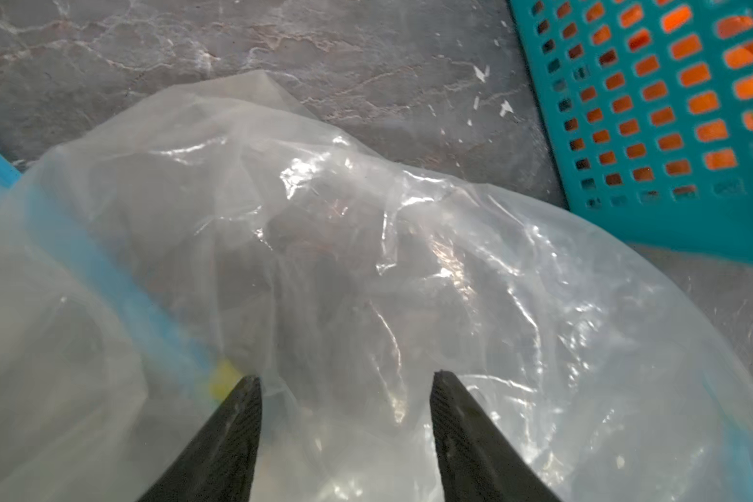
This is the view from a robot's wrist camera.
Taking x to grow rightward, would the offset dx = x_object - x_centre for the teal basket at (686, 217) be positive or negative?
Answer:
positive
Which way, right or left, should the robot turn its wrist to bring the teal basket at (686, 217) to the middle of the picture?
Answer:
right
